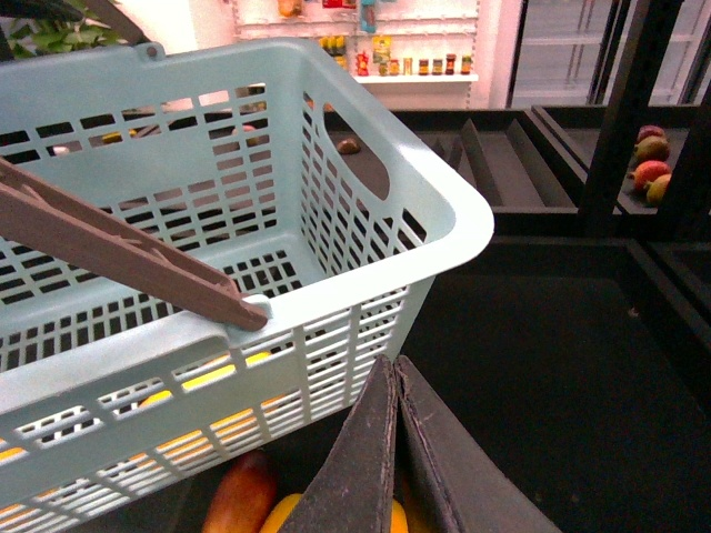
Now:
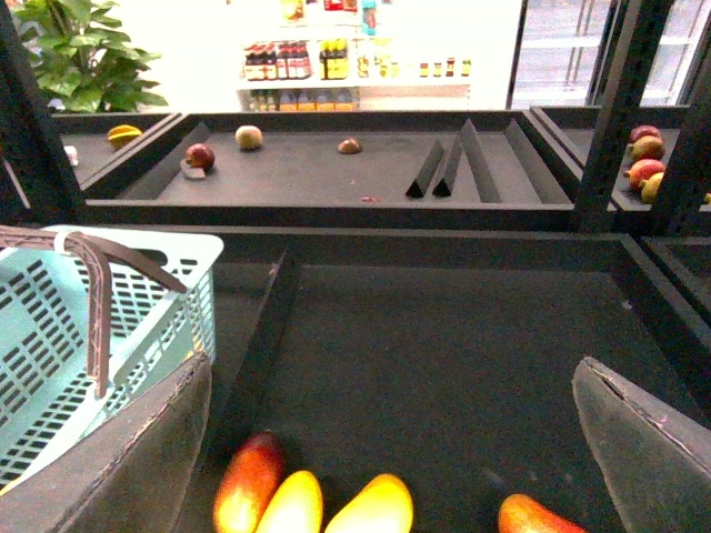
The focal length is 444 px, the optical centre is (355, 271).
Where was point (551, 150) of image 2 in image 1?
[554, 151]
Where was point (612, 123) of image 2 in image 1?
[619, 125]
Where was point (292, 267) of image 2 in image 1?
hidden
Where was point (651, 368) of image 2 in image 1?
[659, 380]
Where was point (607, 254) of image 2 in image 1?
[612, 260]
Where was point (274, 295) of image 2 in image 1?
hidden
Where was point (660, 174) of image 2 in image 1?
[666, 177]
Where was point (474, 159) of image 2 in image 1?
[475, 159]
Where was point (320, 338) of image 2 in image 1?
hidden
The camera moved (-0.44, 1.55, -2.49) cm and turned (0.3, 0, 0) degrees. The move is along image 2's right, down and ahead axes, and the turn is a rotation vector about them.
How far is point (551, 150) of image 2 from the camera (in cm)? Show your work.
Match in image 1: (554, 151)
Lens distortion: small
With the camera's turn undone = (554, 151) rotated by (-0.3, 0, 0) degrees = (554, 153)
Parallax in x = 554 − 551 = 3 px, too small to triangulate
Depth by eye ≈ 114.8 cm
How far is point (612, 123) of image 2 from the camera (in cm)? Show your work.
Match in image 1: (619, 125)
Lens distortion: small
With the camera's turn undone = (619, 125) rotated by (-0.3, 0, 0) degrees = (619, 128)
Parallax in x = 619 − 612 = 7 px, too small to triangulate
Depth by eye ≈ 70.3 cm
